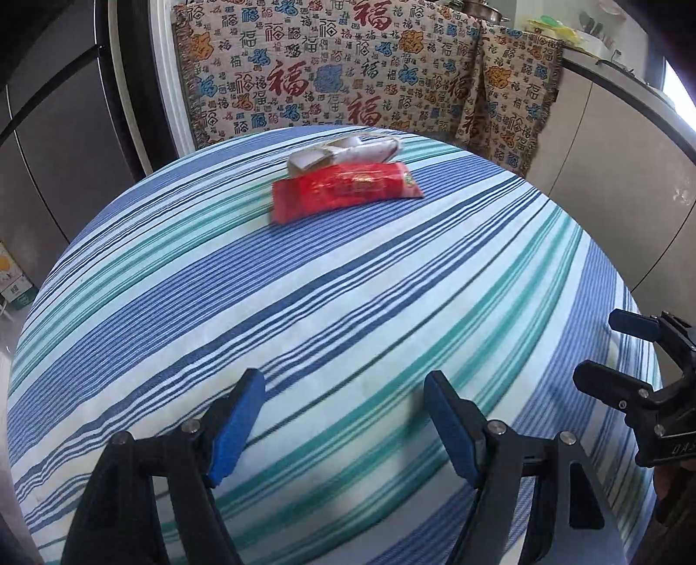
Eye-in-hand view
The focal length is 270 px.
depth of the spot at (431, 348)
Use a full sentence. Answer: The spot at (431, 348) lies at roughly 5 in from the camera.
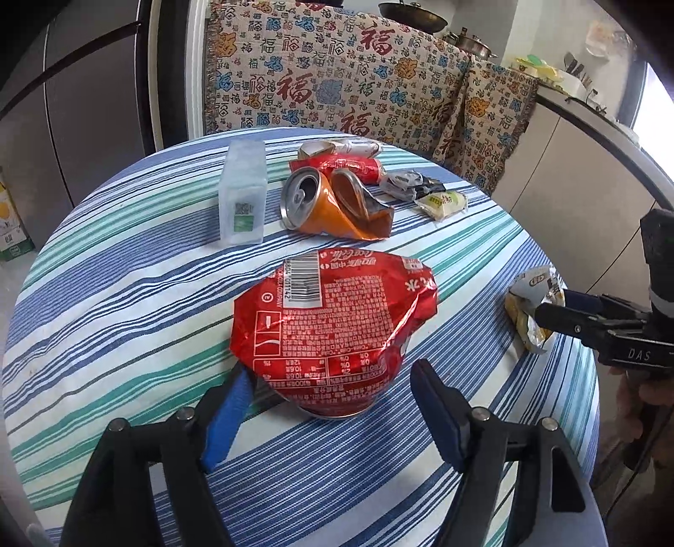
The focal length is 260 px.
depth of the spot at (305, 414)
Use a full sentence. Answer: The spot at (305, 414) lies at roughly 5 in from the camera.
